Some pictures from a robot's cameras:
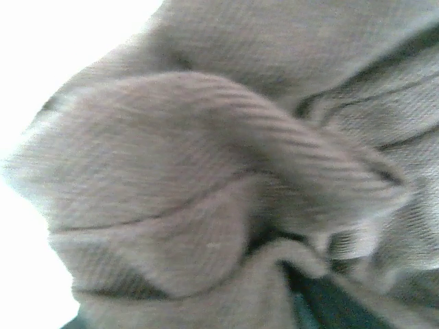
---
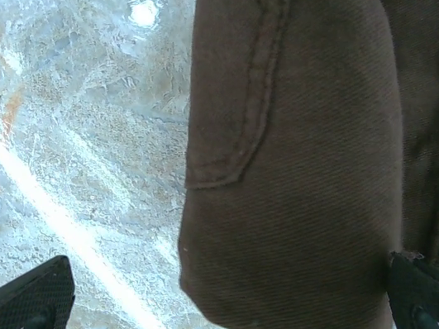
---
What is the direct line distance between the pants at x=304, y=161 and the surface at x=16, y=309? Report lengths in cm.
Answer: 8.0 centimetres.
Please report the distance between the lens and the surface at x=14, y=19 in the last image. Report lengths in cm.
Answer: 17.4 centimetres.
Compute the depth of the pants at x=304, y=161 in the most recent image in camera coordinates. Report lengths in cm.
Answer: 9.5 centimetres.
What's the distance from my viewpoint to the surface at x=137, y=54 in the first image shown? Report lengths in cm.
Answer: 6.5 centimetres.
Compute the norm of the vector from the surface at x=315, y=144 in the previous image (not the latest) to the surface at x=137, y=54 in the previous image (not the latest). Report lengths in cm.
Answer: 4.9 centimetres.
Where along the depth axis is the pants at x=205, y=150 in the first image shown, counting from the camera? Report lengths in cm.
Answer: 6.4 centimetres.
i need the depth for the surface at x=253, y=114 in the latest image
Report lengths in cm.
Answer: 10.1 centimetres.
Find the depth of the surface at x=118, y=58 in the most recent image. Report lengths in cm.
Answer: 18.0 centimetres.
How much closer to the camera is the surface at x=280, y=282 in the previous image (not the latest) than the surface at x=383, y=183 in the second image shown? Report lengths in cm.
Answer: 2.4 centimetres.
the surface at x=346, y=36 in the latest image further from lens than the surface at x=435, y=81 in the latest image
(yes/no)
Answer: No.
